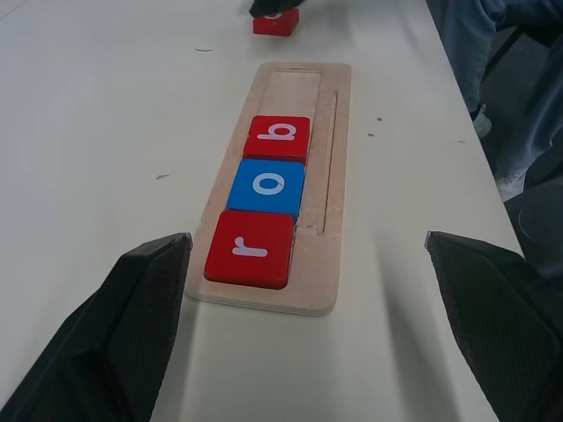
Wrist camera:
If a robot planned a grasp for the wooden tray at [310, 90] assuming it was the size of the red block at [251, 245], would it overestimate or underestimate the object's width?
underestimate
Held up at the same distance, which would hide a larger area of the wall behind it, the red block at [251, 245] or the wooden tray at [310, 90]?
the wooden tray
